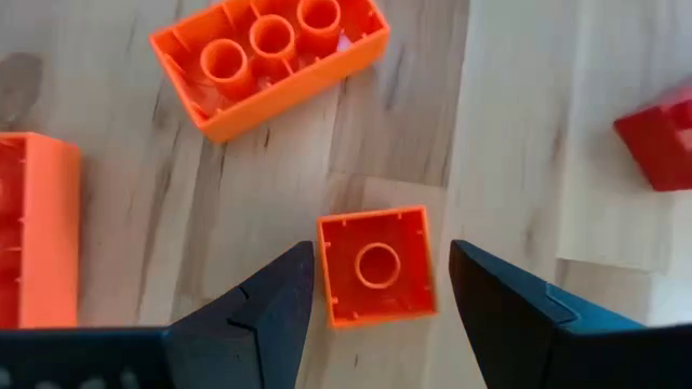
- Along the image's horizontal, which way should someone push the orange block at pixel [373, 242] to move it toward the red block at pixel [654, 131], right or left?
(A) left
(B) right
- B
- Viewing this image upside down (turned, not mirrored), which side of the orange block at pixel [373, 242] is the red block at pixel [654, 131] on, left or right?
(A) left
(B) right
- A
